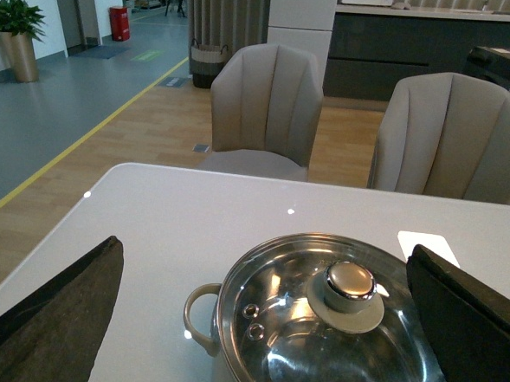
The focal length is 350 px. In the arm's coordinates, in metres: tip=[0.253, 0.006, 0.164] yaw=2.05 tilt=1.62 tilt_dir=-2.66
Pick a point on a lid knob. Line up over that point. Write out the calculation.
Lid knob: at (351, 281)
Where the gripper would land: below the image
Gap right in the image ≈ 0.099 m
Gap up in the image ≈ 0.146 m
Image right, in the arm's axes = (cos(yaw), sin(yaw)) = (cos(2.05), sin(2.05)) = (-0.461, 0.887)
Image up, in the arm's axes = (-sin(yaw), cos(yaw)) = (-0.887, -0.461)
Move = gap right × image right + gap up × image up = 0.099 × (-0.461, 0.887) + 0.146 × (-0.887, -0.461) = (-0.175, 0.021) m
Goal = tip + move = (0.253, 0.006) + (-0.175, 0.021) = (0.078, 0.027) m
Distance to move = √((-0.175)² + 0.021²) = 0.176 m
Lined up to begin with (within 0.02 m)? 0.176 ≥ 0.02, so no
